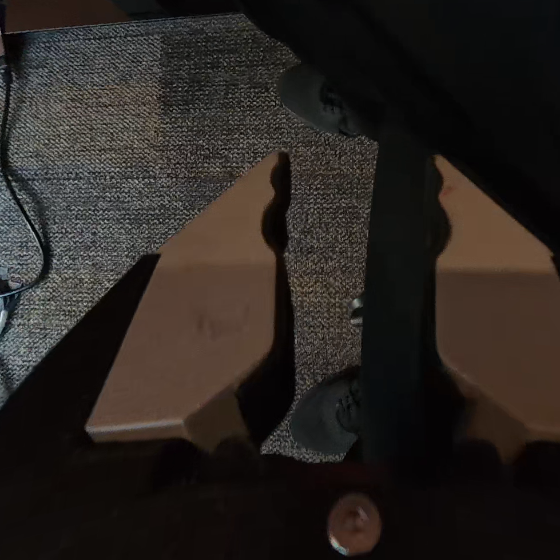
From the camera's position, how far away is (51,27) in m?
0.824

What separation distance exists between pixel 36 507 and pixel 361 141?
68.8cm

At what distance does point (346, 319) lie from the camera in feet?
2.362

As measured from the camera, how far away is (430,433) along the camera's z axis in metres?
0.110

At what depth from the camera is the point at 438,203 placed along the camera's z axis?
101mm

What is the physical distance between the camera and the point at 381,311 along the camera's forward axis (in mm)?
131

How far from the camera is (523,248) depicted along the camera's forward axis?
3.42 inches

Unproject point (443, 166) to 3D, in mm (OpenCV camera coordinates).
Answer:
(44, -30, 112)

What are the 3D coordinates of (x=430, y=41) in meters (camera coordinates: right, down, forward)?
(0.047, -0.075, 0.127)

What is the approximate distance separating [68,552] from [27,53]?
3.354 feet

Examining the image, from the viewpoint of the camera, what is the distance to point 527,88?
0.386 ft

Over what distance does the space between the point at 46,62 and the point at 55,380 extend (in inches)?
37.82

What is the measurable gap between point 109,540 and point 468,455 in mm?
42

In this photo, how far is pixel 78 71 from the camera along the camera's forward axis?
2.758 ft

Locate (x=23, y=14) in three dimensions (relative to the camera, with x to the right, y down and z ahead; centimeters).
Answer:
(-44.4, -48.1, 84.1)

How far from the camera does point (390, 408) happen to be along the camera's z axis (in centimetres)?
12.4
